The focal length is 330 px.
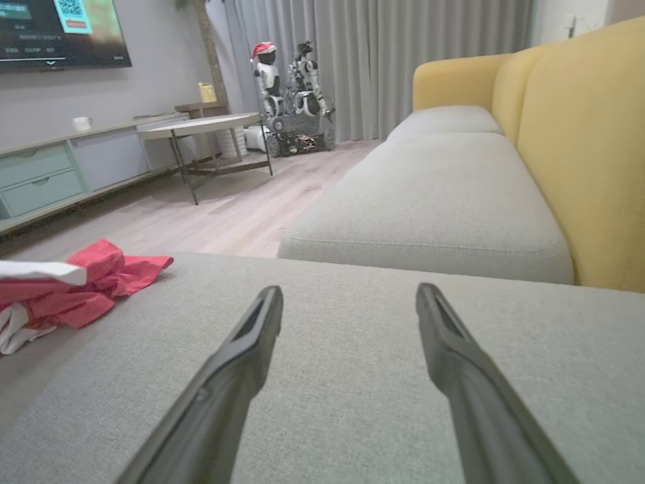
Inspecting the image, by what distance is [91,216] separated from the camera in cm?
229.4

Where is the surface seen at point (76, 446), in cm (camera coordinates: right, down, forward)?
(-19.5, 16.1, 25.5)

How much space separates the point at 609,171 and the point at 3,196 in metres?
2.417

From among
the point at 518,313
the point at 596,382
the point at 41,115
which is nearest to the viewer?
the point at 596,382

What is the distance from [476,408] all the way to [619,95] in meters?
0.625

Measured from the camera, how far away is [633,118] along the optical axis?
0.422m

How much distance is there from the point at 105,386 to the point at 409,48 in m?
3.758

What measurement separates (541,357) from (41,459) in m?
0.411

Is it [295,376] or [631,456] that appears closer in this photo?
[631,456]

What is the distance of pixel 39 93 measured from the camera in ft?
7.173

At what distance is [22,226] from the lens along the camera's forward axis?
2.282 m

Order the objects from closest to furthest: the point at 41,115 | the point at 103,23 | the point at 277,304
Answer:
the point at 277,304
the point at 41,115
the point at 103,23

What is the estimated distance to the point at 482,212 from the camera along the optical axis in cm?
61.9

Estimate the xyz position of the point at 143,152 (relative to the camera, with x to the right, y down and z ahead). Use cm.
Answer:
(-127.5, -63.6, 249.3)

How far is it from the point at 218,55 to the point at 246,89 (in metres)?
0.580

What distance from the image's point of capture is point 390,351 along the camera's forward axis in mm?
288

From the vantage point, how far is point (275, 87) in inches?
142.92

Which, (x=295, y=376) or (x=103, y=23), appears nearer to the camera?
(x=295, y=376)

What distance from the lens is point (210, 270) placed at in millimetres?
513

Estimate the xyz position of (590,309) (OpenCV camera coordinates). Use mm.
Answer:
(276, 69, 313)

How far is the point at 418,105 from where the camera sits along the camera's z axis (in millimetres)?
2729

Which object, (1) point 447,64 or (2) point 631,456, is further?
(1) point 447,64

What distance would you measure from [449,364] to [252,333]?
0.051m
